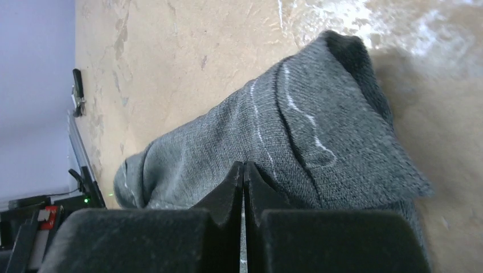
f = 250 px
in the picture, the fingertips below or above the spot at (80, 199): above
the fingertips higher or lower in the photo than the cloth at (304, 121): lower
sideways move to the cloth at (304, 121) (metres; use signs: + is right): 0.026
